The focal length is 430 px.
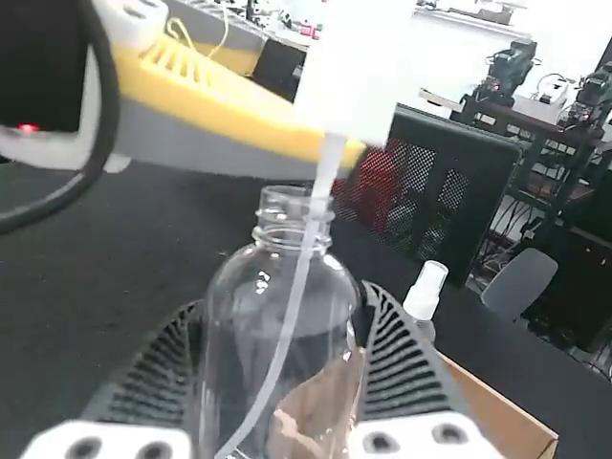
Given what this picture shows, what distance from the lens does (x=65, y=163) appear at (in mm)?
116

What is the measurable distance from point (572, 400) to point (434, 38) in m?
2.038

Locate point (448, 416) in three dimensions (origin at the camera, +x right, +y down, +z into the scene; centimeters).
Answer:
(2.7, 3.4, 7.8)

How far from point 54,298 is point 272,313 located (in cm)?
37.0

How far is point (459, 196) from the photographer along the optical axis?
1.760 feet

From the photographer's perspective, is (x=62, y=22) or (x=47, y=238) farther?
(x=47, y=238)

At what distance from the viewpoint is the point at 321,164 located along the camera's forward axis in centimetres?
11.3

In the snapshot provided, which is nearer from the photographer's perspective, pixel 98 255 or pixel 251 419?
pixel 251 419

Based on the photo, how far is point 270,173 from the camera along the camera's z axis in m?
0.114

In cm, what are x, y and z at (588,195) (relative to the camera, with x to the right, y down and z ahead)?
(101.9, -10.6, 154.2)

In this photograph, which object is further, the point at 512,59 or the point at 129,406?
the point at 512,59

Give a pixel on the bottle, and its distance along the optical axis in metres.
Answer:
[273, 324], 0.106 metres

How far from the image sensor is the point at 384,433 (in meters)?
0.076

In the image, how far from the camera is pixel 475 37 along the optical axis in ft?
6.492

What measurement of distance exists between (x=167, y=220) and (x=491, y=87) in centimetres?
132.8

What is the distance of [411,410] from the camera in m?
0.083

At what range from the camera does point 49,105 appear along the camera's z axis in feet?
0.348

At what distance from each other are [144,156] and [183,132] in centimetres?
1.3
